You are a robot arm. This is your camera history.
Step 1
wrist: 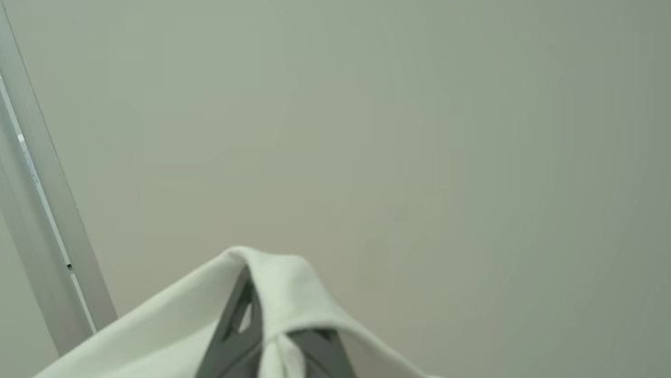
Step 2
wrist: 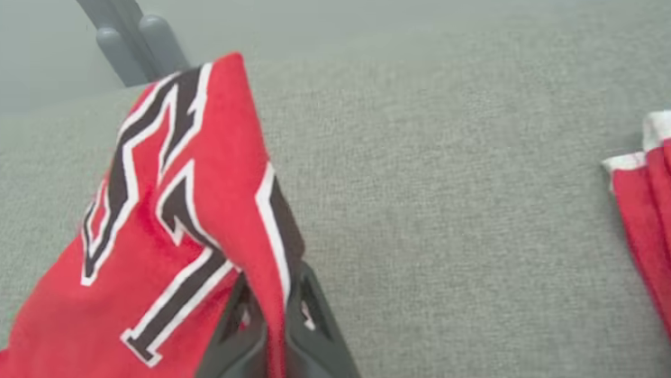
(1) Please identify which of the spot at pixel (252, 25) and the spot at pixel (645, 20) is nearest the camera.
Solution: The spot at pixel (645, 20).
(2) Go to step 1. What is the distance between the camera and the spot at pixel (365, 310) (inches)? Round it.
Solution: 17 inches.
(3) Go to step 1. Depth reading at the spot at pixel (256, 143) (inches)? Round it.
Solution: 18 inches.
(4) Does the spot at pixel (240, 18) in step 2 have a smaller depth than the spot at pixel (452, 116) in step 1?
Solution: No.
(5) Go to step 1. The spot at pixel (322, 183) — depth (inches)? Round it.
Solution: 18 inches.
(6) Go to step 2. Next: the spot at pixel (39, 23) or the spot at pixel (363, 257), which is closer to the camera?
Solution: The spot at pixel (363, 257).
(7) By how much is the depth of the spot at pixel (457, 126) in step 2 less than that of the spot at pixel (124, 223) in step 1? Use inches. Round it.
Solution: 7 inches.
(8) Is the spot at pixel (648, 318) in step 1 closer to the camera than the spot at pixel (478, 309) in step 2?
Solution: No.
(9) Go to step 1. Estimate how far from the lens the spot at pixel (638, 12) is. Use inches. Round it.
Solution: 18 inches.
